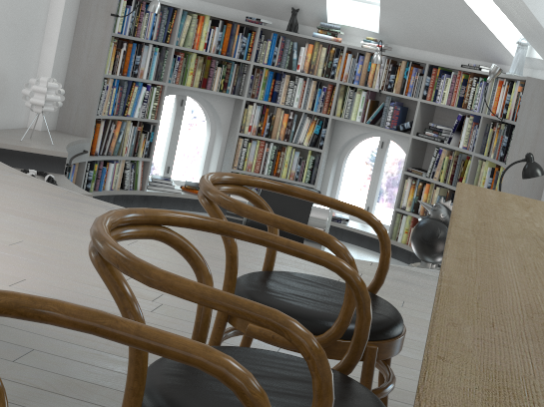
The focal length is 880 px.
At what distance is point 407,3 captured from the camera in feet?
28.4

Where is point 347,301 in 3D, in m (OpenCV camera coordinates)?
(0.17, 0.22, 2.03)

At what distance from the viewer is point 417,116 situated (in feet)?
29.3

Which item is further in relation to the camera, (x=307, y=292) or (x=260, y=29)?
(x=260, y=29)

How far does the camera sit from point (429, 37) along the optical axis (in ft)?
29.5

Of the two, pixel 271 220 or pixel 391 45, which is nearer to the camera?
pixel 271 220

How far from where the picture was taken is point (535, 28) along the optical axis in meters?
6.76

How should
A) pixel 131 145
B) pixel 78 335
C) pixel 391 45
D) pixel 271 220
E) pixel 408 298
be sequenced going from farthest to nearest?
pixel 391 45 > pixel 131 145 > pixel 408 298 > pixel 78 335 > pixel 271 220

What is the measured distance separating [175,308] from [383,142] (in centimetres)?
633

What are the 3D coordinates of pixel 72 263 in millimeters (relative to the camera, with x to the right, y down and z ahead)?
(-863, 259, 3965)

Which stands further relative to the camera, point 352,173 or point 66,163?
point 352,173

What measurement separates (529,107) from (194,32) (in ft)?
11.6

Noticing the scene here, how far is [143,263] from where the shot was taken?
138 cm

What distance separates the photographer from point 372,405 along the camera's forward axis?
161 centimetres

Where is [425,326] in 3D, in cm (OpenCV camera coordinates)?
(71, 57, 408)

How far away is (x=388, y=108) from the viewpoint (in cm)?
915

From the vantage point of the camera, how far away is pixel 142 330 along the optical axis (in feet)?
3.66

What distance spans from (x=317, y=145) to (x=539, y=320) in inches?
339

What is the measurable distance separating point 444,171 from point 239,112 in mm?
2282

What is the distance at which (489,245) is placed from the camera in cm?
168

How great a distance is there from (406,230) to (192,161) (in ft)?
66.5

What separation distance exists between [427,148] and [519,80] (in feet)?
5.37

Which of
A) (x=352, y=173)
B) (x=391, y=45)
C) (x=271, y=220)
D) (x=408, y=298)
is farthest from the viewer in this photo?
(x=352, y=173)
